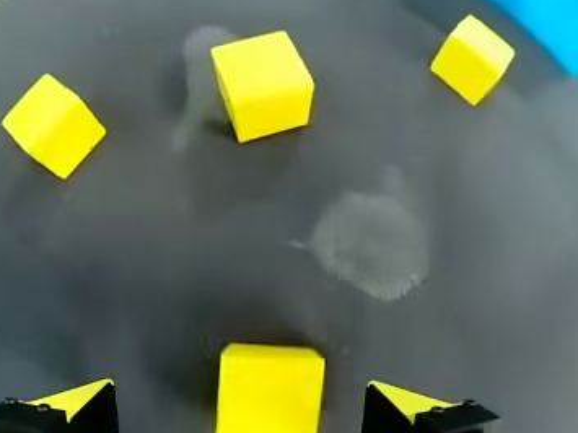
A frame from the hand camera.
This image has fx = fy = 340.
Along the optical axis, point column 458, row 135 is offset behind point column 131, row 199 by 2 centimetres.
